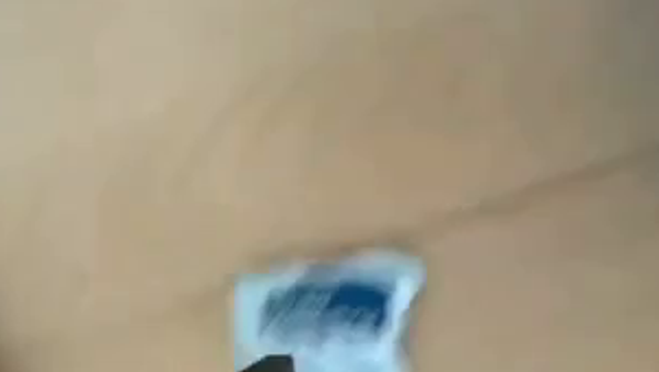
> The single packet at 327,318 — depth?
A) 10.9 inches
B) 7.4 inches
B
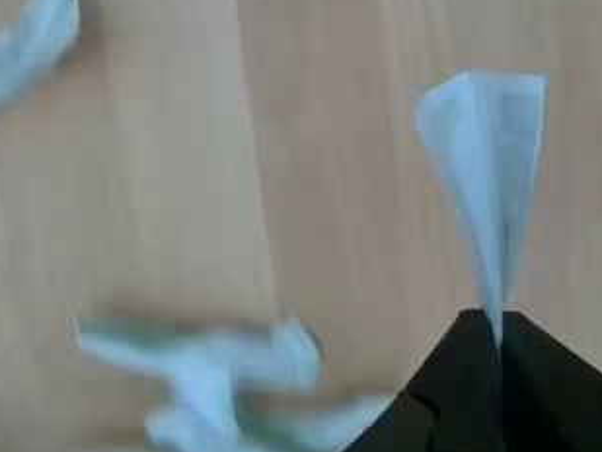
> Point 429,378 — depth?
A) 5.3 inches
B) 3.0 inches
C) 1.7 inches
B
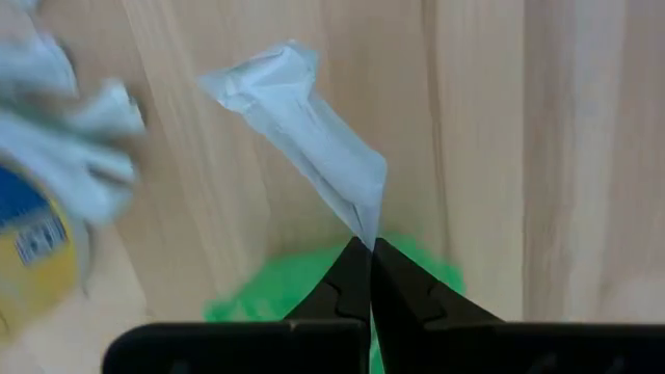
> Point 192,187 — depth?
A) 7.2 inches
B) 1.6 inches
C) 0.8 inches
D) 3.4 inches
A
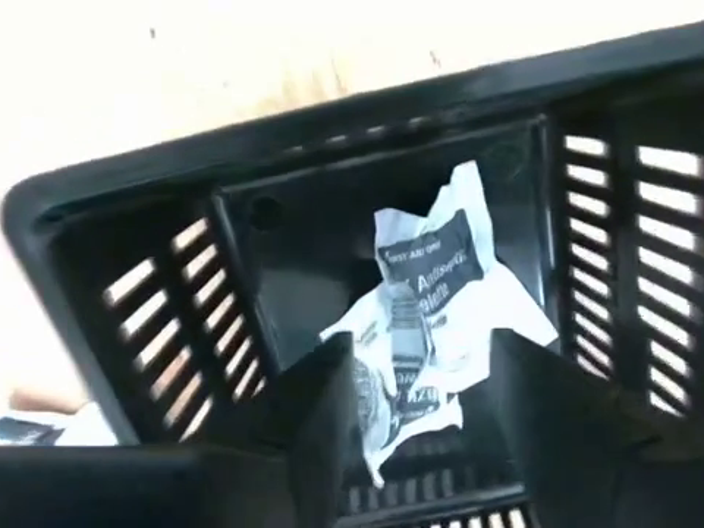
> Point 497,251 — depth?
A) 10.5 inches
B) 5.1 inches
B
